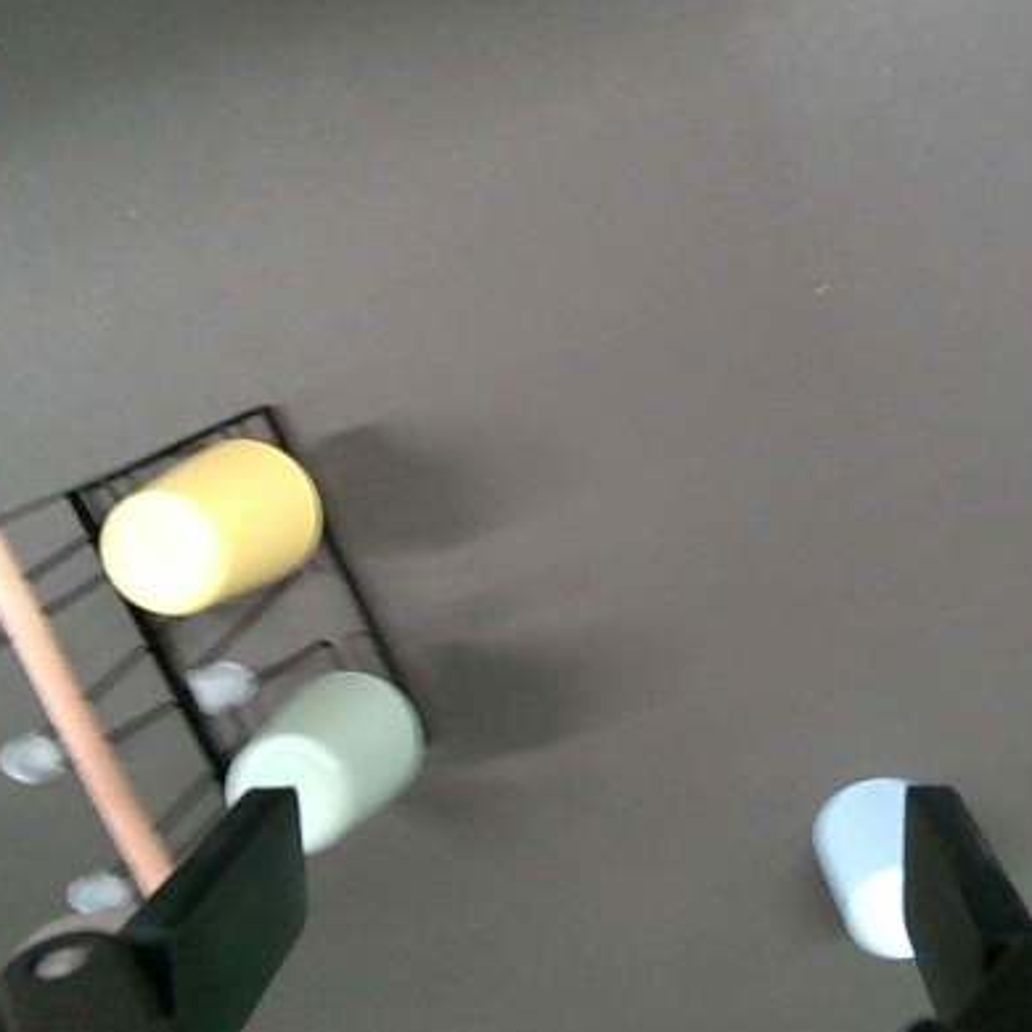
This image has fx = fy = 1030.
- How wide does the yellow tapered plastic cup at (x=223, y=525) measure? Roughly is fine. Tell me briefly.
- In reality, the yellow tapered plastic cup at (x=223, y=525) is 7 cm wide.
